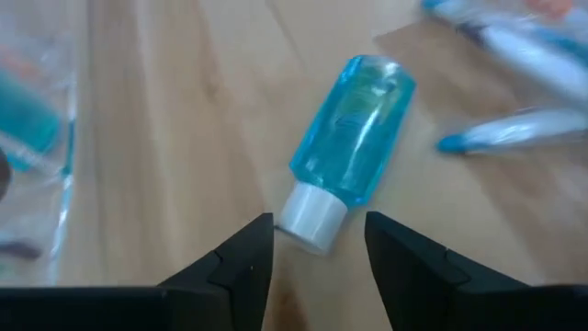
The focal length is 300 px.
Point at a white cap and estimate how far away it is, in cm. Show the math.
Pixel: (310, 215)
Endpoints: (284, 204), (338, 231)
Size in pixels = √((338 − 284)² + (231 − 204)²) = 60 px
Actual size ≈ 2.2 cm
Depth = focal length × actual size / size in pixels = 300 × 2.2 / 60 = 11.0 cm
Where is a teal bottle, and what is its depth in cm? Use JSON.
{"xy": [354, 129], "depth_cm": 11.8}
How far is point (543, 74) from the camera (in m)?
0.122
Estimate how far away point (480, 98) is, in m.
0.143
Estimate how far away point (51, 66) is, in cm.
19.2
